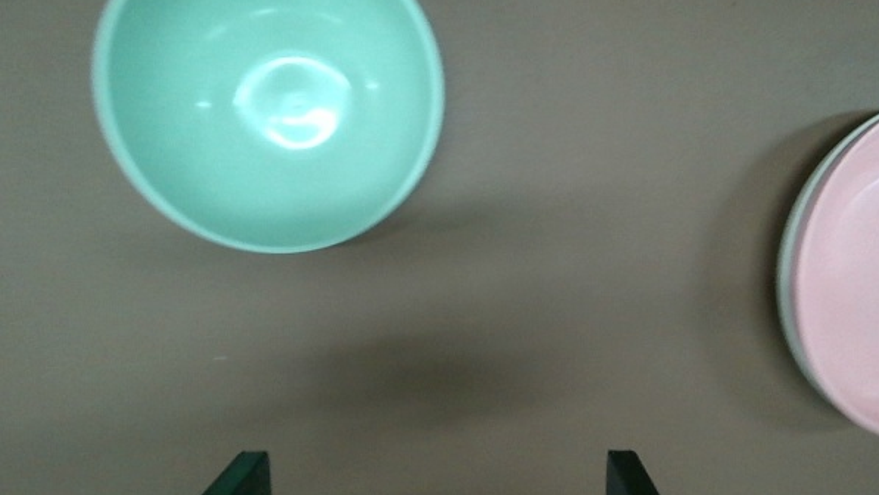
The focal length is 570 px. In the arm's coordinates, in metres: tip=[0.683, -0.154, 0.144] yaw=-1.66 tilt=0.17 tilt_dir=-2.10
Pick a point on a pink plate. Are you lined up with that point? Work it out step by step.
Pink plate: pixel (865, 270)
Where the gripper would land: (413, 321)
Gap right in the image ≈ 0.268 m
Gap up in the image ≈ 0.017 m
Image right, in the arm's axes = (cos(yaw), sin(yaw)) = (cos(-1.66), sin(-1.66)) = (-0.089, -0.996)
Image up, in the arm's axes = (-sin(yaw), cos(yaw)) = (0.996, -0.089)
Move = gap right × image right + gap up × image up = 0.268 × (-0.089, -0.996) + 0.017 × (0.996, -0.089) = (-0.007, -0.268) m
Target = tip + move = (0.683, -0.154) + (-0.007, -0.268) = (0.676, -0.422) m
Length of the move = √((-0.007)² + (-0.268)²) = 0.268 m
Lined up (within 0.02 m)? 0.268 ≥ 0.02, so no
